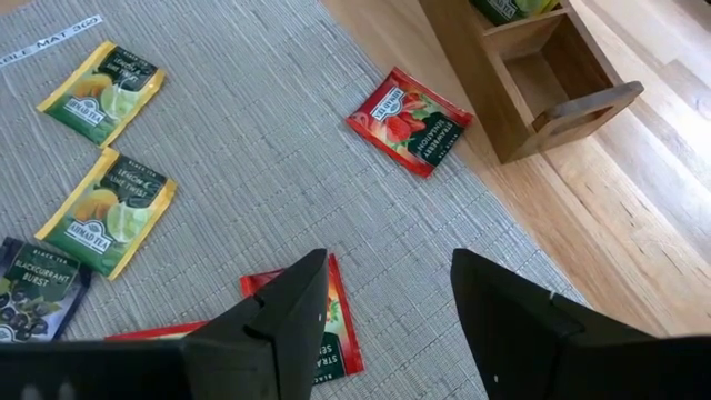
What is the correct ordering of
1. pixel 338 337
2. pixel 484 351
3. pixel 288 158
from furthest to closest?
pixel 288 158
pixel 338 337
pixel 484 351

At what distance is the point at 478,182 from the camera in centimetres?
26.4

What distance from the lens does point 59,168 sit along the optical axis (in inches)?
10.18

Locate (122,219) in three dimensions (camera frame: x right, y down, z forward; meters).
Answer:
(-0.163, 0.014, 0.246)

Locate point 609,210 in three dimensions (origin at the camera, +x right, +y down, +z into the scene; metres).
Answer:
(0.182, 0.008, 0.260)

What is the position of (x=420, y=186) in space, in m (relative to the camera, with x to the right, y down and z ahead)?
(0.044, -0.010, 0.262)

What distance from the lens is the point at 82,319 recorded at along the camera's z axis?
0.746 feet

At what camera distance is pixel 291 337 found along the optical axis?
6.7cm

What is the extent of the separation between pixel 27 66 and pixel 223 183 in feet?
0.641

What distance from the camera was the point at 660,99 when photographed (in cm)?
29.1

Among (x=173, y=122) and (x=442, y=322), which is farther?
(x=173, y=122)

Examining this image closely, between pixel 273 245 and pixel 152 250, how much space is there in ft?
0.269

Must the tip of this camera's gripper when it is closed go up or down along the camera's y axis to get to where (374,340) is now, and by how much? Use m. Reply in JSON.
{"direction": "down", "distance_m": 0.071}

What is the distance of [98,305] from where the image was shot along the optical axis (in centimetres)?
23.0

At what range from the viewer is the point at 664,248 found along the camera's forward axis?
9.92 inches

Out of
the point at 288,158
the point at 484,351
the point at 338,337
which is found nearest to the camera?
the point at 484,351

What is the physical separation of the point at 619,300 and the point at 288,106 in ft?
0.895

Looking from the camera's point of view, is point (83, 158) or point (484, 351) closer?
point (484, 351)

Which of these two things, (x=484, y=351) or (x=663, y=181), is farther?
(x=663, y=181)

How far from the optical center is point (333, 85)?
287 mm

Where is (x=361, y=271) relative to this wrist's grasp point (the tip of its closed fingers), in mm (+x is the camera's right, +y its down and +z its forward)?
(-9, 30, 132)

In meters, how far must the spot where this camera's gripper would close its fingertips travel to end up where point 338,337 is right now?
0.138

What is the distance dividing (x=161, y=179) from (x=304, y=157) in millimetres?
103

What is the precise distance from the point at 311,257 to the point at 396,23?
0.272 m

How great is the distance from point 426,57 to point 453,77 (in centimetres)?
2.9

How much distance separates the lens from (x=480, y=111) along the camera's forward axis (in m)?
0.275

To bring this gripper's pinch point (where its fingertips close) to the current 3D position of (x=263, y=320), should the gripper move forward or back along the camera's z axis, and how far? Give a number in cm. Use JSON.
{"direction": "back", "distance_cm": 4.6}
